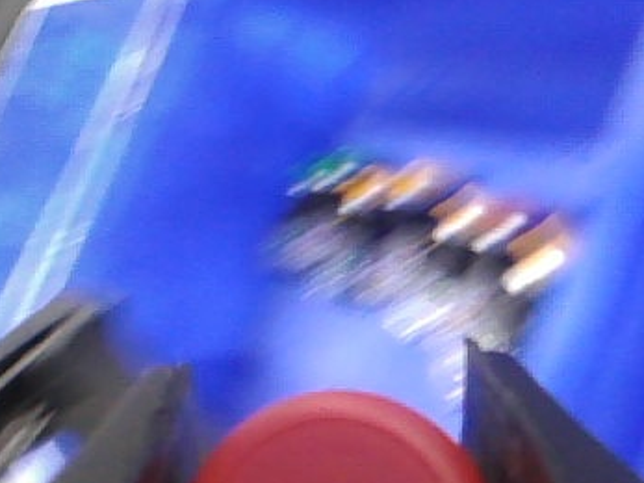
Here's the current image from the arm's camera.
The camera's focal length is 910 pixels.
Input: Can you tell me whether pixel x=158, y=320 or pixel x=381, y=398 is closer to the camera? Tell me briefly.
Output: Pretty sure it's pixel x=381, y=398.
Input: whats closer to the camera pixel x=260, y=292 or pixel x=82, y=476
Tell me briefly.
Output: I'd say pixel x=82, y=476.
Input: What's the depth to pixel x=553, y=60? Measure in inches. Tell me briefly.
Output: 17.9 in from the camera.
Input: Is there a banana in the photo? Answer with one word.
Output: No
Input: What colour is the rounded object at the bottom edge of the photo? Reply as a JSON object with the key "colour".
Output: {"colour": "red"}
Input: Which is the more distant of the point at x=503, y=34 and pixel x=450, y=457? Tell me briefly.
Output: The point at x=503, y=34 is farther.
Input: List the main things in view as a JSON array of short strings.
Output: ["blue surface", "row of small blurry objects", "rounded object at the bottom edge", "dark gripper parts", "pale strip"]
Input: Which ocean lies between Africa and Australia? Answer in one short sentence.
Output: The Indian Ocean lies between Africa and Australia.
